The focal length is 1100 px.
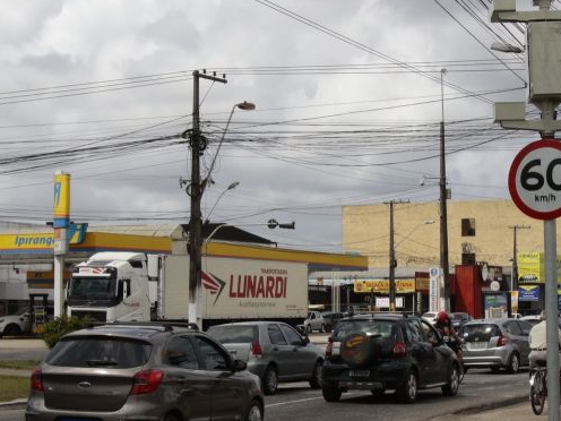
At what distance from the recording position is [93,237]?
58.4 metres

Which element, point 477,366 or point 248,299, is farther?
point 248,299

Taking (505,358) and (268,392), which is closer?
(268,392)

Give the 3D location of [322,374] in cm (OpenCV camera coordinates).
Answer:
(80, 307, 2050)

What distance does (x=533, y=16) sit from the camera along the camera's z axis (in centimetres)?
956

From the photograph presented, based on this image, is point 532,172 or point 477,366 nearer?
point 532,172

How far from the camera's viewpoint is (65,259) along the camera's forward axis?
60.0 m

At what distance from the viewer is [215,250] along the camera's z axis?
62.5 m

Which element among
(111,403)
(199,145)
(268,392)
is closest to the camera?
(111,403)

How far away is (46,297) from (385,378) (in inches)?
2148

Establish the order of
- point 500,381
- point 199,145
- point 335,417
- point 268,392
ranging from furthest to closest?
point 199,145 → point 500,381 → point 268,392 → point 335,417

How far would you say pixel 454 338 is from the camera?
2502cm

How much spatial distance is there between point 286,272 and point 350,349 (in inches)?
1365

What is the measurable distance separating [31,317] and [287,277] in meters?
17.8

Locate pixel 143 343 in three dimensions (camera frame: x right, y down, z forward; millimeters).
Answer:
(-1525, 1478, 12244)

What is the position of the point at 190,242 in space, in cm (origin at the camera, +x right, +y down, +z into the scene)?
(-299, 108, 3671)

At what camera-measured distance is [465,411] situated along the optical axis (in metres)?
18.8

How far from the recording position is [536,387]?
16714mm

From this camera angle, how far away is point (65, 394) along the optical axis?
473 inches

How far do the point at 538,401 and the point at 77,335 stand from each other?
7.74 m

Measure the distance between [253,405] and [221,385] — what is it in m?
1.08

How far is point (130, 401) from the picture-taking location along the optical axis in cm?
1177

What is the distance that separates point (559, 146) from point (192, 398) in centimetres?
541
